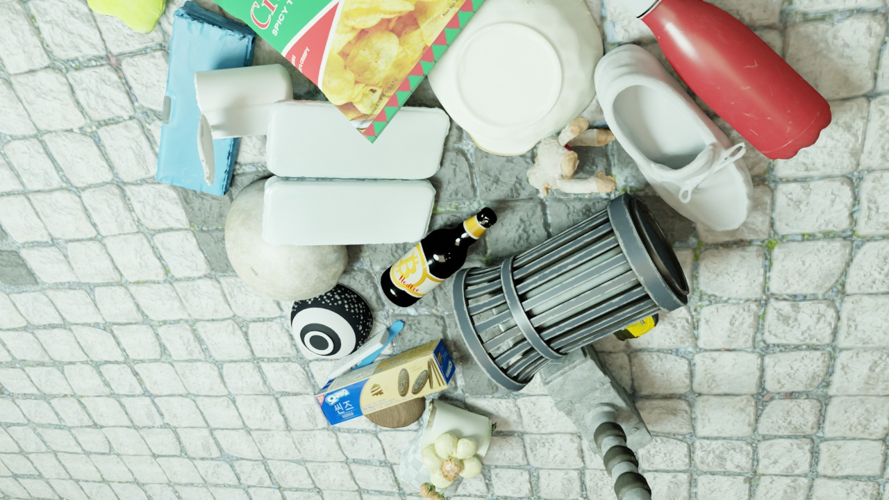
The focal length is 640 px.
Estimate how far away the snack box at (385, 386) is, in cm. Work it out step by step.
Edge pixels: (320, 407), (451, 359)
Actual span ≈ 20.8 cm
Apparent span = √((451 − 320)² + (407 − 359)²) = 140 px
Distance = focal length × actual span / apparent span = 640 × 20.8 / 140 = 95.1 cm
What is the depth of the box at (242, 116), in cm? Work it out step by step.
Edge pixels: (211, 70), (211, 182)
Actual span ≈ 12.1 cm
Apparent span = 182 − 70 = 112 px
Distance = focal length × actual span / apparent span = 640 × 12.1 / 112 = 69.1 cm
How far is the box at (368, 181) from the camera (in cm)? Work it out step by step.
Edge pixels: (266, 158), (442, 158)
Actual span ≈ 20.4 cm
Apparent span = 442 − 266 = 176 px
Distance = focal length × actual span / apparent span = 640 × 20.4 / 176 = 74.2 cm
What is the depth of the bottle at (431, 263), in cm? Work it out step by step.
Edge pixels: (387, 297), (494, 212)
Actual span ≈ 17.5 cm
Apparent span = √((494 − 387)² + (297 − 212)²) = 137 px
Distance = focal length × actual span / apparent span = 640 × 17.5 / 137 = 81.8 cm
